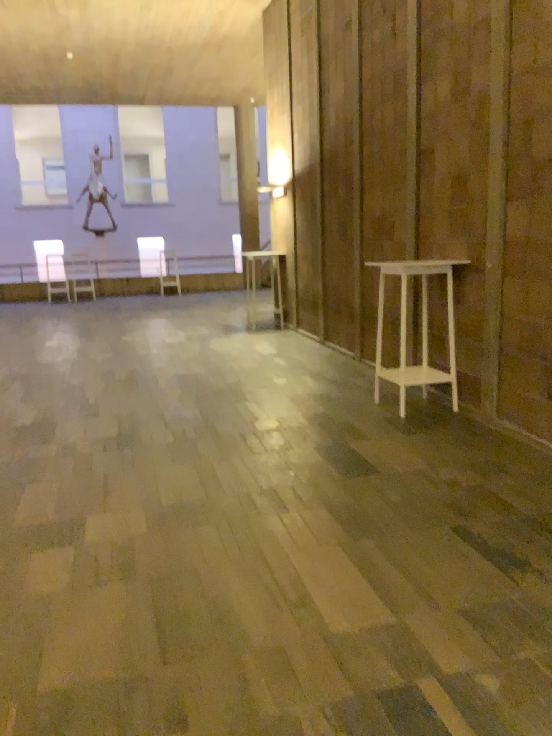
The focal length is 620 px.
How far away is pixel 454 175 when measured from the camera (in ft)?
15.3

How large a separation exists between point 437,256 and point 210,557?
127 inches

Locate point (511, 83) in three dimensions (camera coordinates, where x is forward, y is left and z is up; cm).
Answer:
(394, -151, 177)

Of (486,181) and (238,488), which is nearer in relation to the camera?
(238,488)

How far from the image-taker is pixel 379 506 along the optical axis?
3.23 m

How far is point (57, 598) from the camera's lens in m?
2.48

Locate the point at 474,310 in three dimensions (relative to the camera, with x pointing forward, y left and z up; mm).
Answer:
(4656, -1507, 373)

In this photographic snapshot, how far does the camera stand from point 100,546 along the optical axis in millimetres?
2875

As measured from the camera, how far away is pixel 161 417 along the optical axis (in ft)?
15.9

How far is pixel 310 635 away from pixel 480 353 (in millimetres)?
2934

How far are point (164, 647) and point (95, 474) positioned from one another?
1773mm

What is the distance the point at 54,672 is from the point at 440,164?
4250 mm

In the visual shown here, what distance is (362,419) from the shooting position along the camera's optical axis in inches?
184

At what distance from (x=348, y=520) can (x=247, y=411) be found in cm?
200

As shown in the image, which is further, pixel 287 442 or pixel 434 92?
pixel 434 92

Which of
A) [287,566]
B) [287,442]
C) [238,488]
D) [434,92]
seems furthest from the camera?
[434,92]

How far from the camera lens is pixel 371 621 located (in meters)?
2.28

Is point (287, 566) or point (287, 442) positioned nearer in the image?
point (287, 566)

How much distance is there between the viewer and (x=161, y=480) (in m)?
3.63

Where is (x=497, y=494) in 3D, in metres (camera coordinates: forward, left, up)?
(3.31, -1.20, -0.72)

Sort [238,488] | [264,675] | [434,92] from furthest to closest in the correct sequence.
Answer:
1. [434,92]
2. [238,488]
3. [264,675]

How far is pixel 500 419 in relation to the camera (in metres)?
4.41

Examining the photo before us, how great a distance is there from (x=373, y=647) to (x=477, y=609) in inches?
18.4
